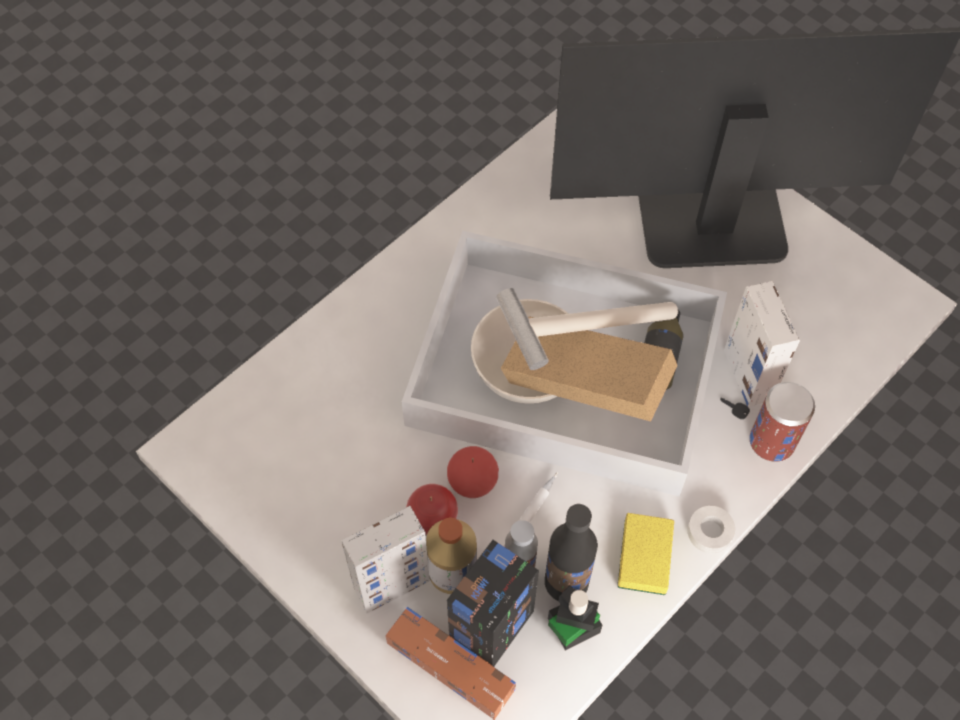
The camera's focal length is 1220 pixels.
Query: If I drew a straight line from the spot at pixel [566, 264] to the marker @ [538, 501], how long would it be? Answer in centimeters.
Result: 36 cm
Query: I need to know if the spot at pixel [518, 618] is closer than 200 cm to the camera.
Result: yep
Query: What's the distance to the key @ [737, 409] from the camera position? Answer in centimeters.
Result: 176 cm
